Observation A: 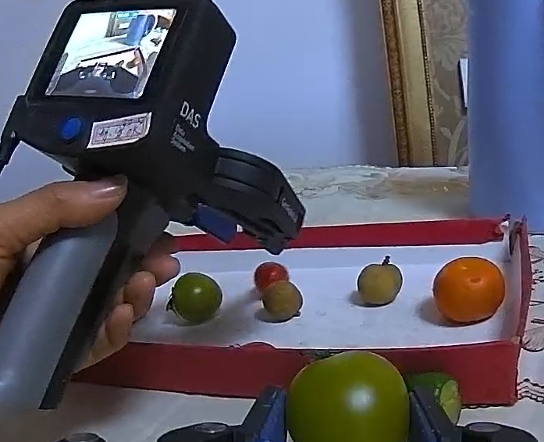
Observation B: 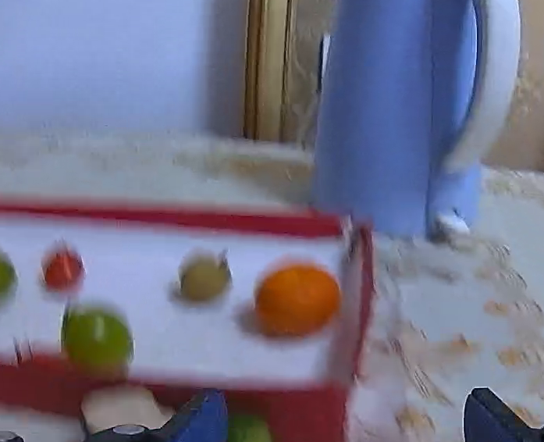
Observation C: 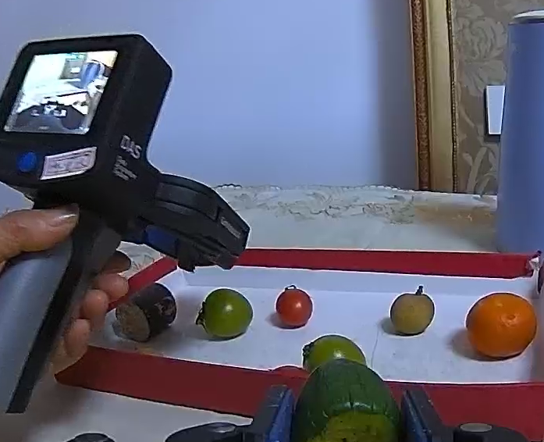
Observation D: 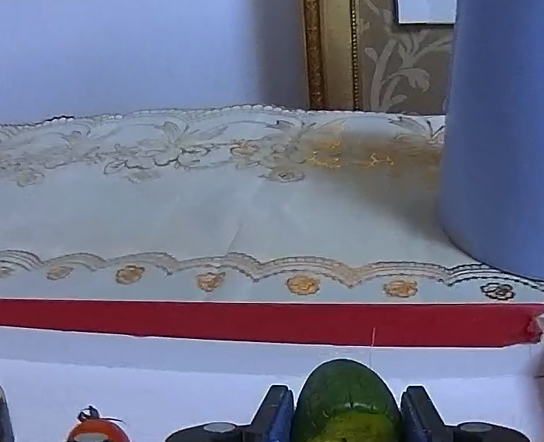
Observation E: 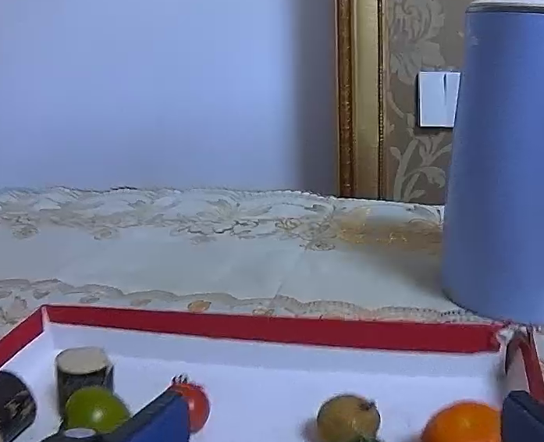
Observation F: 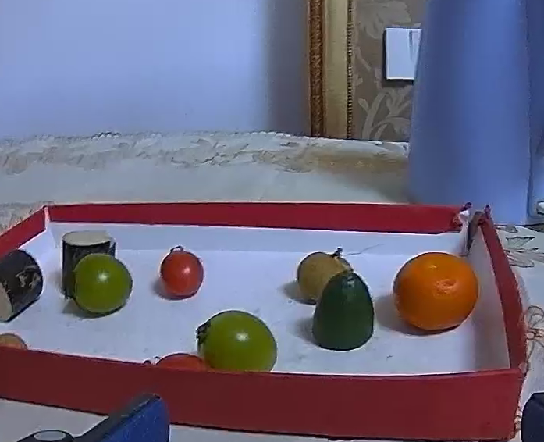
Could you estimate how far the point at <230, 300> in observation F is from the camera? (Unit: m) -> 0.343 meters
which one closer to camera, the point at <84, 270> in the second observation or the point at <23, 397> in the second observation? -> the point at <23, 397> in the second observation
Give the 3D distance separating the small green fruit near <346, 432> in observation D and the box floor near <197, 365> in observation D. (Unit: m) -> 0.149 meters
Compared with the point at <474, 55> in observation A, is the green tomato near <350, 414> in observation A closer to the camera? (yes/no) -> yes
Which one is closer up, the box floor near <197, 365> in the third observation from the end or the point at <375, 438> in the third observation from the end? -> the point at <375, 438> in the third observation from the end
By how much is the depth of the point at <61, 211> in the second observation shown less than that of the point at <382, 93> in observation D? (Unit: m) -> 0.425 meters
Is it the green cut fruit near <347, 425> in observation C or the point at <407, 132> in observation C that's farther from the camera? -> the point at <407, 132> in observation C
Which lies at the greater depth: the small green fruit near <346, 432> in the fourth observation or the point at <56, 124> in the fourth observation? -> the point at <56, 124> in the fourth observation
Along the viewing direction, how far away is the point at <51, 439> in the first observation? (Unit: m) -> 0.296 meters
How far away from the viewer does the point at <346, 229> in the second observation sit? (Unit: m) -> 0.386 meters
